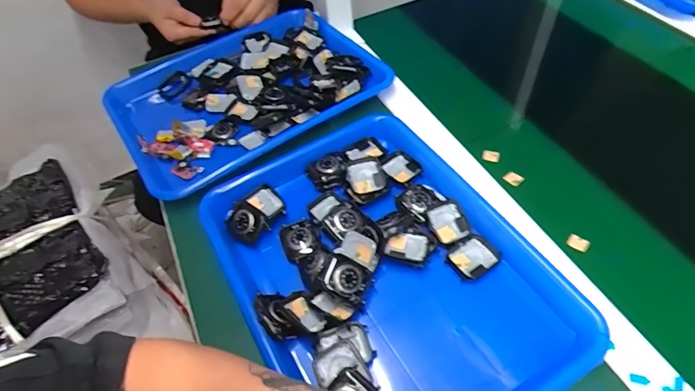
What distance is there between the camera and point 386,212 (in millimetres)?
451

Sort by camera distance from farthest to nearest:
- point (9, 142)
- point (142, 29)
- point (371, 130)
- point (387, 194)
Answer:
point (9, 142) > point (142, 29) > point (371, 130) > point (387, 194)

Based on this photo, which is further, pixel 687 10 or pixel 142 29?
pixel 142 29

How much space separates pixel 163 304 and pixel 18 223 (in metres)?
0.228

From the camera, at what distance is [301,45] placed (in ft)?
2.087

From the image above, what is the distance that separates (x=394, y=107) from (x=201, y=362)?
382 mm

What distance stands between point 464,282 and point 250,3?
0.631 meters

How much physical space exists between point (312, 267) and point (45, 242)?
41.0 cm

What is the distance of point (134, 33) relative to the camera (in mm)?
1005

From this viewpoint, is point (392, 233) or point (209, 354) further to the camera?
point (392, 233)

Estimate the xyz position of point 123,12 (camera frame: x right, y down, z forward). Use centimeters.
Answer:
(-44.1, -36.0, 84.2)

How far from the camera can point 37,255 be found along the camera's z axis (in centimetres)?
55.8

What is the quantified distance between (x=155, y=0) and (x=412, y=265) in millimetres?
738

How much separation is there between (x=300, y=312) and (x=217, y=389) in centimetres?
10.2

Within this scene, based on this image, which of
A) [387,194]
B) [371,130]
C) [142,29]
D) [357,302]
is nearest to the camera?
[357,302]

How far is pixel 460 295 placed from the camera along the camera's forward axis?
39.4 centimetres

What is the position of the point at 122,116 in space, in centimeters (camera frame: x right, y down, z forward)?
(-31.9, -11.2, 60.7)

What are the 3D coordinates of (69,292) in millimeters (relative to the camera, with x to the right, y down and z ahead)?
(-342, 120, 528)

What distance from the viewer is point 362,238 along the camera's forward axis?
407 millimetres

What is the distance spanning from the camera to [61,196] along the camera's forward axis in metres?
0.625

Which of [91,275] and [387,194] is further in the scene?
[91,275]

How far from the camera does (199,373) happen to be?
1.011 ft

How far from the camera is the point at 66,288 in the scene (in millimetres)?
529
